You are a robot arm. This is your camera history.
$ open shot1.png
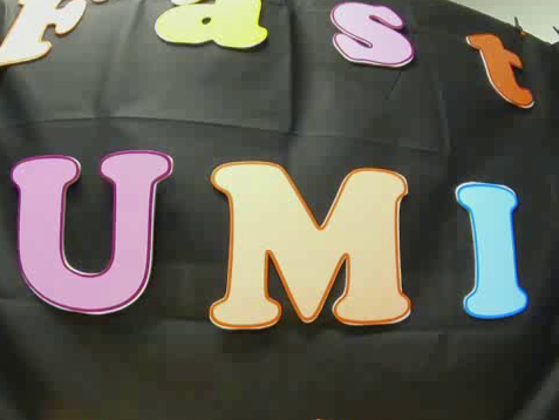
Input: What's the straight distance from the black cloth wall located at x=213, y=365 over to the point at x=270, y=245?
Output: Best guess: 245 mm.
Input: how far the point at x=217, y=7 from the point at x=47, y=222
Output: approx 637 mm
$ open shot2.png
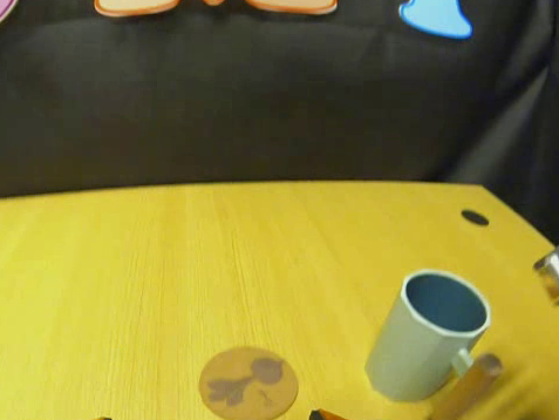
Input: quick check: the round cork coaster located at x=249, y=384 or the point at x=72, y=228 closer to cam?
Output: That's the round cork coaster located at x=249, y=384.
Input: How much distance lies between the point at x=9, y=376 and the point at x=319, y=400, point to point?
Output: About 295 mm, straight-line.
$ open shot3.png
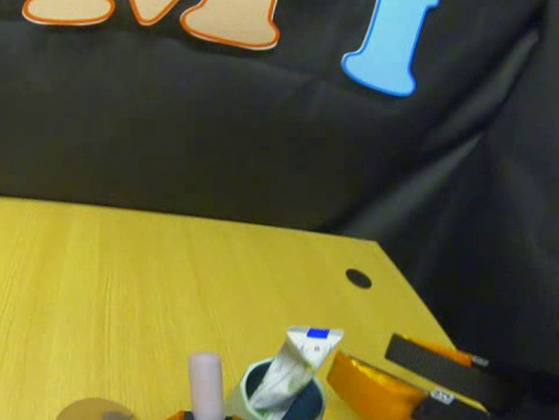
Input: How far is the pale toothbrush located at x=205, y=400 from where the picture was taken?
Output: Its depth is about 120 mm.
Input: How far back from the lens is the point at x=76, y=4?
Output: Maybe 364 mm.
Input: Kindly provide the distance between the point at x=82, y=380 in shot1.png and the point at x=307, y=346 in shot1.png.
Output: I'd say 403 mm.
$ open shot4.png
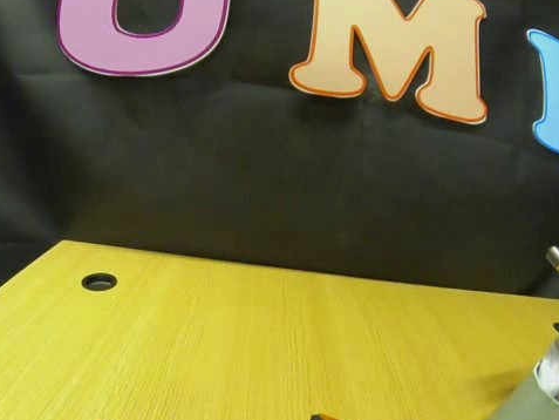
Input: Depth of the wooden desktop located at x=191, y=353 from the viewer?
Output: 393 mm from the camera.
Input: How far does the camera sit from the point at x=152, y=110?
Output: Around 509 mm.
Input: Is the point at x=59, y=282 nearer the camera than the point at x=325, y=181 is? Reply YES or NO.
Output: YES
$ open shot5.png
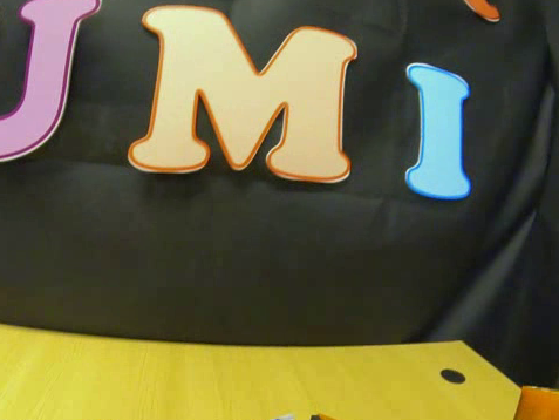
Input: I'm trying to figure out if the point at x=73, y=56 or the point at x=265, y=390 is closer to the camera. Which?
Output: Closer: the point at x=73, y=56
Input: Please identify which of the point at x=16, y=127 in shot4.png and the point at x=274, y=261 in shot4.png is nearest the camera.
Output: That's the point at x=16, y=127 in shot4.png.
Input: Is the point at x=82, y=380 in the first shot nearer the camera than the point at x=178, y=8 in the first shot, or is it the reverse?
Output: Looks like the point at x=82, y=380 in the first shot.
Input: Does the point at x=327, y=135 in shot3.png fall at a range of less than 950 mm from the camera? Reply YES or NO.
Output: YES
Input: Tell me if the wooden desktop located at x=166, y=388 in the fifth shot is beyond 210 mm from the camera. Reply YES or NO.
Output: YES
